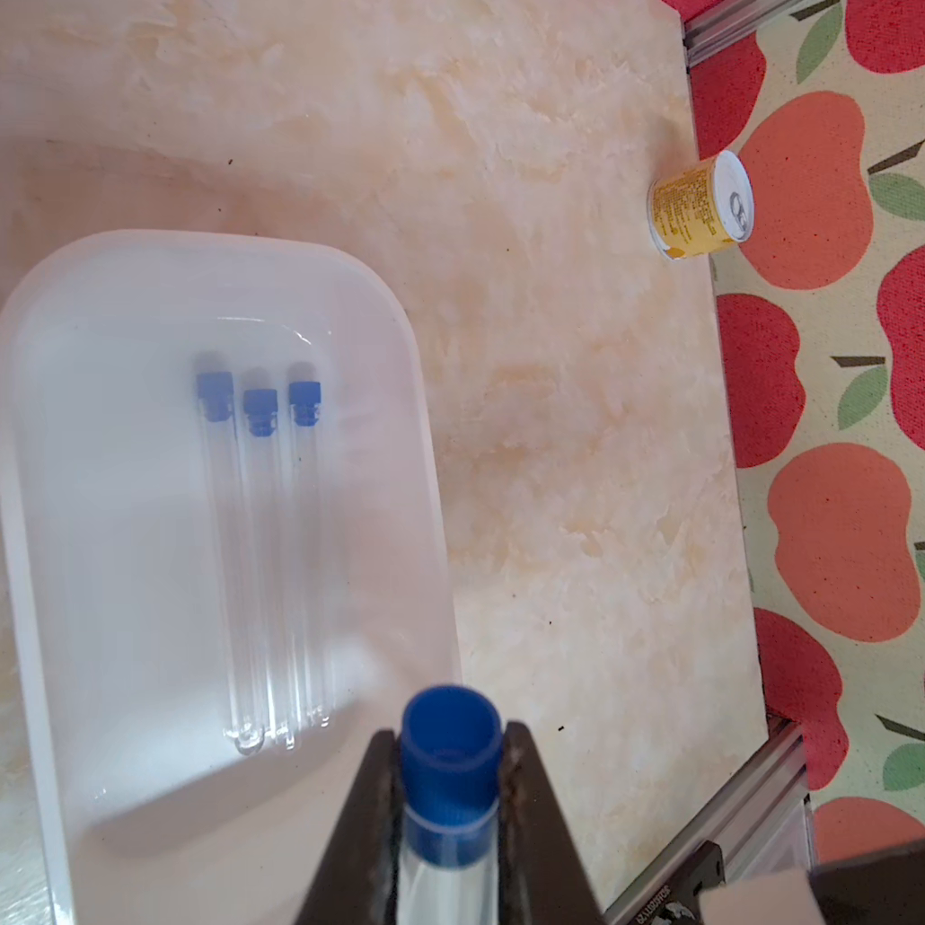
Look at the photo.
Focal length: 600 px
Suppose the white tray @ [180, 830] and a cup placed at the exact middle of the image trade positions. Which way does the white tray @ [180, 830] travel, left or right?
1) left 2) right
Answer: 2
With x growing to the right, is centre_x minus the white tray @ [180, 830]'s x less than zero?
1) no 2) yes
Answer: 1
